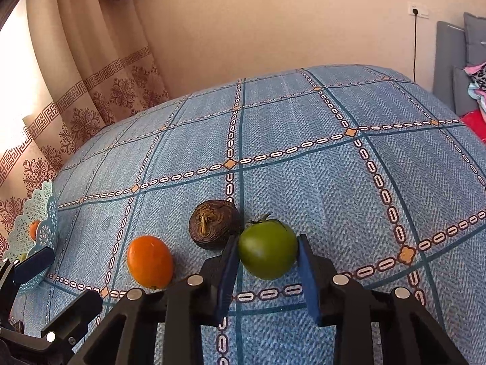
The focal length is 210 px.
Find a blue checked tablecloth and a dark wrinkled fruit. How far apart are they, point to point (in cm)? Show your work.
Blue checked tablecloth: pixel (337, 184), depth: about 16.3 cm
Dark wrinkled fruit: pixel (212, 225), depth: about 14.1 cm
Gap in the image plane: about 10.0 cm
Depth gap = 16.3 - 14.1 = 2.2 cm
Straight-line distance = sqrt(gap in the image plane^2 + depth gap^2) = sqrt(10.0^2 + 2.2^2) = 10.2 cm
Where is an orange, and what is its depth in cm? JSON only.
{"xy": [149, 262], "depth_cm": 12.0}
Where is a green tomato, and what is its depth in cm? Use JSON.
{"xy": [268, 255], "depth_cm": 10.5}
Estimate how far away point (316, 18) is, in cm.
75.9
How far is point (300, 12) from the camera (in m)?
0.740
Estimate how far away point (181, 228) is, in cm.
16.9
